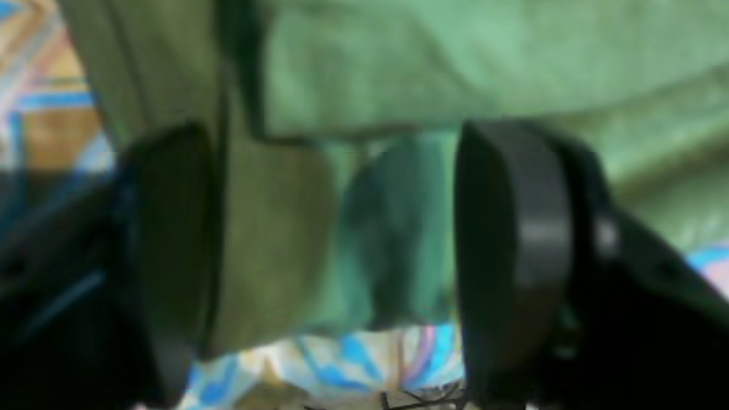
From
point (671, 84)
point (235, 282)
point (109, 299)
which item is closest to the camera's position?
point (109, 299)

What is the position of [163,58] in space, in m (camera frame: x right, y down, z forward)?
(-0.039, -0.028, 0.128)

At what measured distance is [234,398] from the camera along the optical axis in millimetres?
144

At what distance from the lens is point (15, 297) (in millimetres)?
74

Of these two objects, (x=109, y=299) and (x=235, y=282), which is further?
(x=235, y=282)

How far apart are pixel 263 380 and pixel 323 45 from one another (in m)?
0.071

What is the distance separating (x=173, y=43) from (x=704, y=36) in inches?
4.35

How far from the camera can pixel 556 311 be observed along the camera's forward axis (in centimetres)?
8.7

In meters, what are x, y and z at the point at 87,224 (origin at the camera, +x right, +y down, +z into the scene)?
(-0.036, 0.002, 0.087)

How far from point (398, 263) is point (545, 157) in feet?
0.156

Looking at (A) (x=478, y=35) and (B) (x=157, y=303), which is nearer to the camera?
(B) (x=157, y=303)

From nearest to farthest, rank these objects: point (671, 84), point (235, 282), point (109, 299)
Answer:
1. point (109, 299)
2. point (235, 282)
3. point (671, 84)

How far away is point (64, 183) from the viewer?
13.0cm

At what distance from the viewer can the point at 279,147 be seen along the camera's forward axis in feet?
0.403

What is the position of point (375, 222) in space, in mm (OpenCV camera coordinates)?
(2, 3, 128)

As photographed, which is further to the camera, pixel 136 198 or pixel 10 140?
pixel 10 140

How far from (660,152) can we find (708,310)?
0.089 m

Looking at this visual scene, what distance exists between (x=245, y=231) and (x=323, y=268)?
0.016 meters

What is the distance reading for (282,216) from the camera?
0.125m

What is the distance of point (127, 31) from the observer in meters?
0.127

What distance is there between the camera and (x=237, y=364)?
0.455 ft

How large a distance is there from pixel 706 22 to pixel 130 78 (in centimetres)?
12.0

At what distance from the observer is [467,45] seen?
5.10 inches
